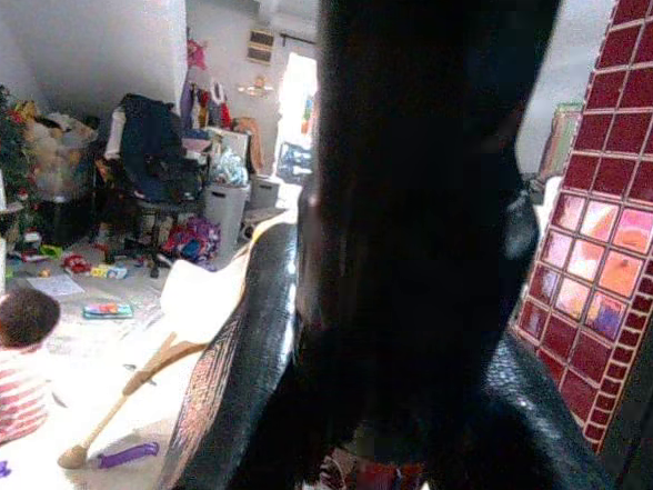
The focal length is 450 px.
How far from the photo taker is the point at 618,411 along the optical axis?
0.514 meters

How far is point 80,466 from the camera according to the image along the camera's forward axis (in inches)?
45.38

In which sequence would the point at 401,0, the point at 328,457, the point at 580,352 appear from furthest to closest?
the point at 580,352
the point at 328,457
the point at 401,0

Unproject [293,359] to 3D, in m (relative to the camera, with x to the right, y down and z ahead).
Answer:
(-0.005, 0.016, 0.062)

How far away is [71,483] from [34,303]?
46.1 cm

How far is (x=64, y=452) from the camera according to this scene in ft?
3.788

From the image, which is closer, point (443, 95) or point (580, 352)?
point (443, 95)

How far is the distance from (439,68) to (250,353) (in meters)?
0.042

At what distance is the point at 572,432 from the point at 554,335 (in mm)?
607

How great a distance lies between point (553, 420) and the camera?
5.9 centimetres

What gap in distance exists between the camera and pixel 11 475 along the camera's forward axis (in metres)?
1.093

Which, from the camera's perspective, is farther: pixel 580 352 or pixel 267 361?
pixel 580 352

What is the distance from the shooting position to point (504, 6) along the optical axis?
45 mm

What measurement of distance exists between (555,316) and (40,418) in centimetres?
131.8

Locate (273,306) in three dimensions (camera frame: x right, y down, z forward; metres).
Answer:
(-0.008, 0.009, 0.066)

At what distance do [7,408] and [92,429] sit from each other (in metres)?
0.224

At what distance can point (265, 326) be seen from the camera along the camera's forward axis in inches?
2.51

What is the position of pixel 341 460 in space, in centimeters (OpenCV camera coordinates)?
(0.2, 3.3, 6.9)

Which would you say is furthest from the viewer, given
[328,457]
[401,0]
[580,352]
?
[580,352]

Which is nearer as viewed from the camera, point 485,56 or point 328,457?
point 485,56

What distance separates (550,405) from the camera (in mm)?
60

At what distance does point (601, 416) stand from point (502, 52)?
1.981ft

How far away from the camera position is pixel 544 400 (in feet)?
0.198
